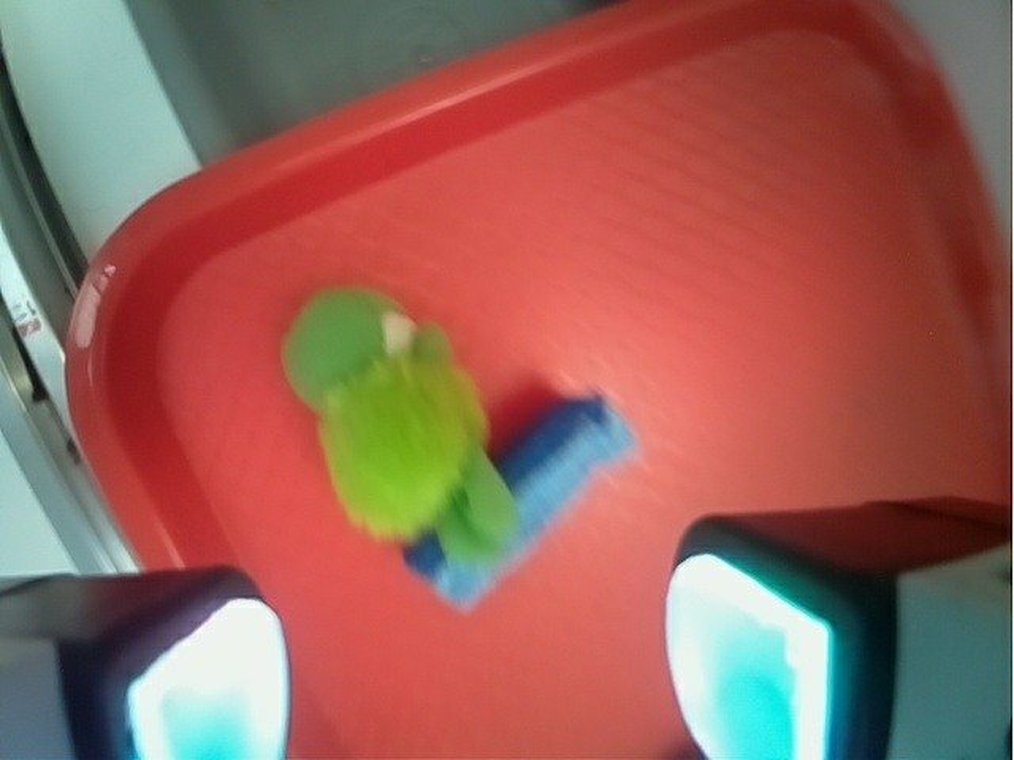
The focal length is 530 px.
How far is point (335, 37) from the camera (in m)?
0.152
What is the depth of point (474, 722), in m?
0.171
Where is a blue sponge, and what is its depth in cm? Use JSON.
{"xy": [582, 436], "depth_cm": 13.2}
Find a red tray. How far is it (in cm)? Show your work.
Location: (702, 212)
Edges: (437, 72), (665, 652)
Span in pixels = √((665 - 437)² + (652 - 72)²) = 623 px
Physical span ≈ 19.7 cm
Depth = focal length × physical span / span in pixels = 530 × 19.7 / 623 = 16.8 cm
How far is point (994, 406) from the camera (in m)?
0.183
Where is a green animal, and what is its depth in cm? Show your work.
Location: (392, 399)
Edges: (341, 290), (457, 557)
Span in pixels = √((457 - 341)² + (557 - 290)²) = 291 px
Physical span ≈ 7.0 cm
Depth = focal length × physical span / span in pixels = 530 × 7.0 / 291 = 12.7 cm
